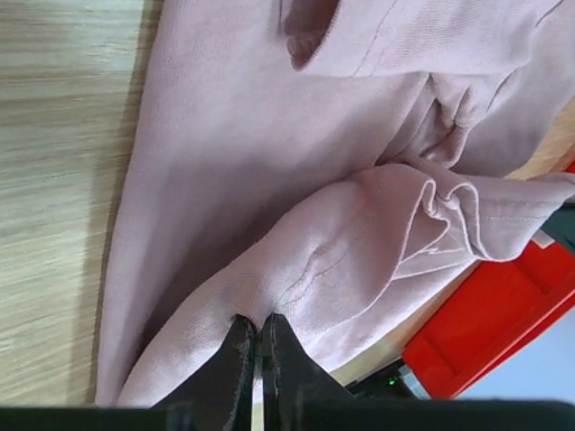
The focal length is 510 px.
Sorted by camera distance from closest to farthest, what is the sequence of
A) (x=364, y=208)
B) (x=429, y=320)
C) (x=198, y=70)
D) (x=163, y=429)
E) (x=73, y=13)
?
(x=163, y=429) → (x=73, y=13) → (x=198, y=70) → (x=364, y=208) → (x=429, y=320)

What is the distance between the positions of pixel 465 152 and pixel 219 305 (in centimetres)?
14.3

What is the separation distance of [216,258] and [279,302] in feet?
0.142

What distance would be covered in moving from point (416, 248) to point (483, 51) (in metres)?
0.068

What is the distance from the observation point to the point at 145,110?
0.126 m

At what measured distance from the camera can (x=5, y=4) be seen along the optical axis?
3.62 inches

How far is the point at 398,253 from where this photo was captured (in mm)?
171

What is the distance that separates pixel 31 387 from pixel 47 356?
0.020 m

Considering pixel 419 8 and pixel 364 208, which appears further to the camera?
pixel 364 208

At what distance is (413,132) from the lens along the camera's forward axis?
0.649ft

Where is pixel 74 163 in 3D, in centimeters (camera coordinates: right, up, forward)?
(-5.4, 1.3, 12.8)

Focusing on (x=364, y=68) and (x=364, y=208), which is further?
(x=364, y=208)

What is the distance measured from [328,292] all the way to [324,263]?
0.035 ft

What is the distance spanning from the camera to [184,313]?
0.540 feet

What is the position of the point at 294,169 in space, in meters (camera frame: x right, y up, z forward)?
(0.002, 0.015, 0.175)

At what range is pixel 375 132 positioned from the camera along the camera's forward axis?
0.183 m

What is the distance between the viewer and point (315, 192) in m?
0.190

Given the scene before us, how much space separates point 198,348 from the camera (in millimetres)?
160

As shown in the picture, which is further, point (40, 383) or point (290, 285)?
point (40, 383)

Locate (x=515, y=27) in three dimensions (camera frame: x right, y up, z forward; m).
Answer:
(0.077, 0.063, 0.178)

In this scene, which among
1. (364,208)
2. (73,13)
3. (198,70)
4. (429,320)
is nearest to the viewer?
(73,13)

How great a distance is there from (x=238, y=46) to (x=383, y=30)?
0.121ft

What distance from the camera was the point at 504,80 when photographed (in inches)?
7.94
